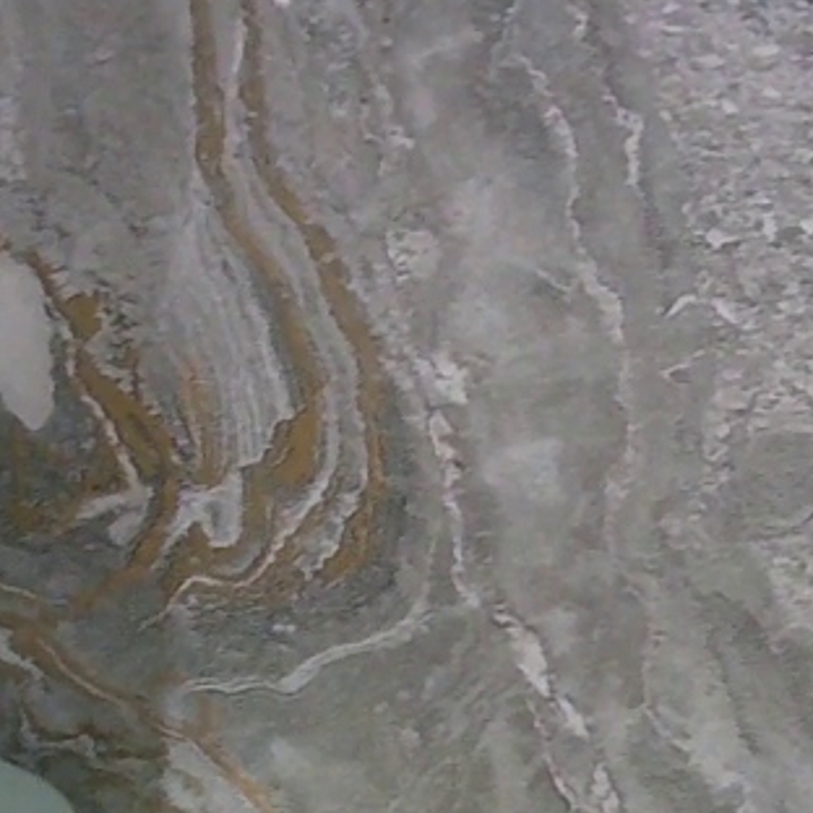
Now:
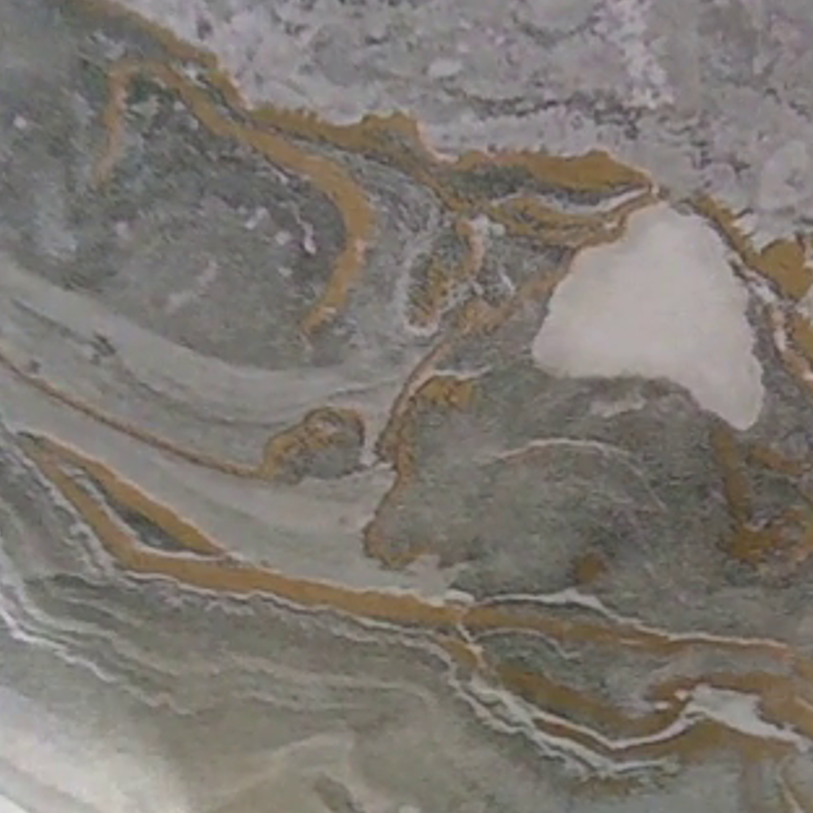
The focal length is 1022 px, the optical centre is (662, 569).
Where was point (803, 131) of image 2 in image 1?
[112, 215]
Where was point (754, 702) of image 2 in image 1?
[8, 635]
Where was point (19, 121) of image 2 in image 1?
out of view
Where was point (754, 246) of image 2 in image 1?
[63, 295]
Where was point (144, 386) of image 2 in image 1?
out of view
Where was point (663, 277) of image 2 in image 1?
out of view
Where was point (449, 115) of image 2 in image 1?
out of view
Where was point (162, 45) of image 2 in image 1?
out of view
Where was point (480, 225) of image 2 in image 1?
out of view
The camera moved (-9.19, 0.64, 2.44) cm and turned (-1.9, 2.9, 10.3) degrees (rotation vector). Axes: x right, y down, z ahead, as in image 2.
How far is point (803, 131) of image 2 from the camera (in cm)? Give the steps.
In image 1: (112, 215)
Lens distortion: small
Without the rotation = (112, 215) rotated by (1.9, -2.9, -10.3) degrees = (-23, 279)
Parallax in x = -23 - 803 = -826 px
Pixels from centre = -23 - 662 = -685 px
Depth = (focal length · move right - pixels from centre · move ahead) / parallax = (1022 · (-9.19) - (-685) · 2.44) / (-826) = (-9392.18 - (-1671.4)) / (-826) = -7720.78 / (-826) = 9.3 cm
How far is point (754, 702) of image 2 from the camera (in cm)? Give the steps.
In image 1: (8, 635)
Lens distortion: too large to triangulate
Depth ≈ 9.5 cm
